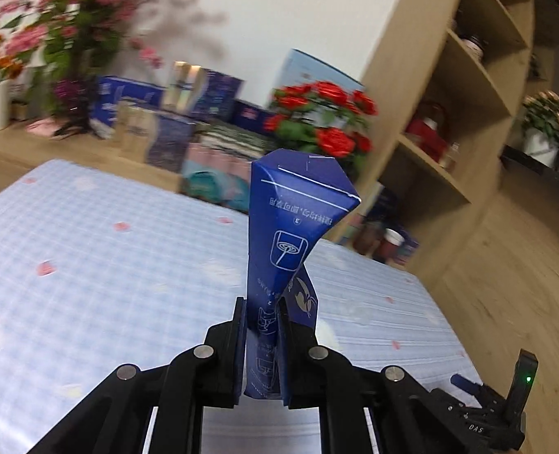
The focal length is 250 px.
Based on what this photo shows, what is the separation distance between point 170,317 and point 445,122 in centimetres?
112.7

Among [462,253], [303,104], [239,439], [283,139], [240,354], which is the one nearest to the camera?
[240,354]

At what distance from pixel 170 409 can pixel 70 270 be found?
1.053ft

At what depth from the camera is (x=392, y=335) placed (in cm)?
45.9

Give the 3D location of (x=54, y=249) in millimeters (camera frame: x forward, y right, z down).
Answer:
(255, -321, 28)

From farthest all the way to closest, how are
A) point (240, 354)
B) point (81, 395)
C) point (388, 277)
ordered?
point (388, 277) > point (81, 395) > point (240, 354)

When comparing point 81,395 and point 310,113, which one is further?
point 310,113

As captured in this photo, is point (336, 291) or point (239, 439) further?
point (336, 291)

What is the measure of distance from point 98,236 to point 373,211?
938 millimetres

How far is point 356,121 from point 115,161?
65.3cm

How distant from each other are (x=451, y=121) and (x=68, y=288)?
127.0 cm

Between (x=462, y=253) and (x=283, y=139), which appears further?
(x=462, y=253)

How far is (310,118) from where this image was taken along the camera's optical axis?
0.529m

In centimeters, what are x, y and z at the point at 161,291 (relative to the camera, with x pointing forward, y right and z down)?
(30.7, -16.0, 8.7)

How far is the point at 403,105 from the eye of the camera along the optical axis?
53.3cm

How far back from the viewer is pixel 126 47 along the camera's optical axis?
59.0cm

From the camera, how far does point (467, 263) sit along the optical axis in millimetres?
743

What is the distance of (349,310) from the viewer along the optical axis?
0.470 m

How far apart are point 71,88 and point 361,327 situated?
43.13 inches

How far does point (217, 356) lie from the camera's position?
7.3 cm

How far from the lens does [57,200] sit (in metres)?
0.330

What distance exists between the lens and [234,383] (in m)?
0.064

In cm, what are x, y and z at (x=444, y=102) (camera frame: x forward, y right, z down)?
(81.1, 71.3, -53.2)
